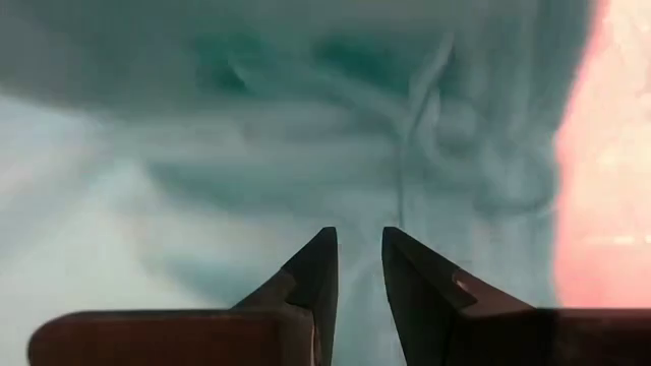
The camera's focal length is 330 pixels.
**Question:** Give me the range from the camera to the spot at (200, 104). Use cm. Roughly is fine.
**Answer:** 21

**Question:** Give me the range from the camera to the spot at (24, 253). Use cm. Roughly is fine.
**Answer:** 19

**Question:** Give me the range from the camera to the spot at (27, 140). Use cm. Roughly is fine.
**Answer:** 22

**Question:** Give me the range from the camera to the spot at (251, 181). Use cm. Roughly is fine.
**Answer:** 18

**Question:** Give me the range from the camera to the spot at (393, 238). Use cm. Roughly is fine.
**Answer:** 10

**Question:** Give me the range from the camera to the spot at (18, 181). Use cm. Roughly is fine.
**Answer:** 21

